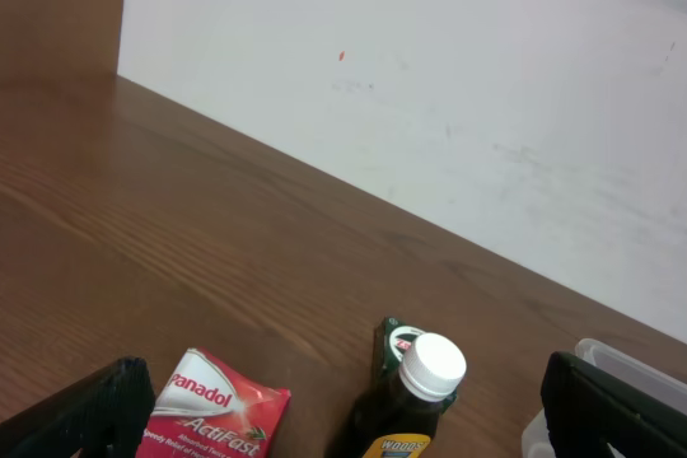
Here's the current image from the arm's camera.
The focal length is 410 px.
1. the white cap, width
~29 millimeters
2. What is the distance between the white cap at column 434, row 367 and the small dark bottle at column 389, row 426, measured point to point?
~44 millimeters
3. please estimate depth for the small dark bottle
~217 millimeters
4. Range to the white cap?
~203 millimeters
